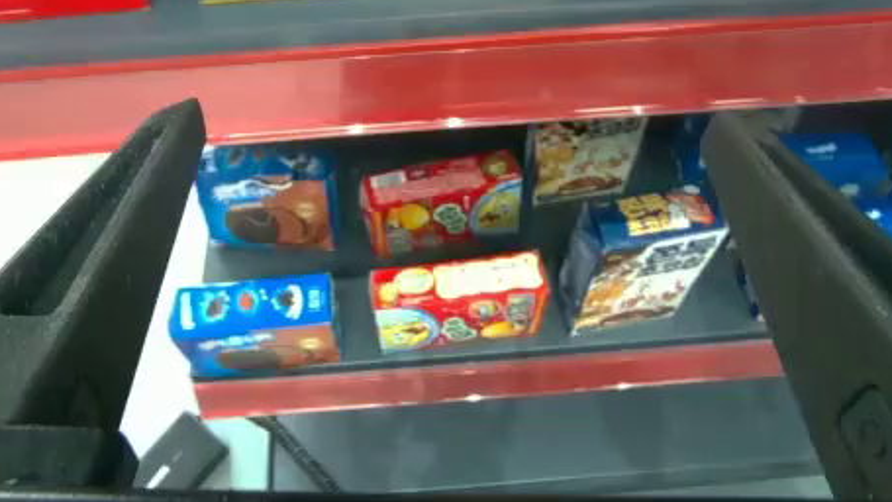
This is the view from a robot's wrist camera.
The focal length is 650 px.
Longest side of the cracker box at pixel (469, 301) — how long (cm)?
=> 15.6
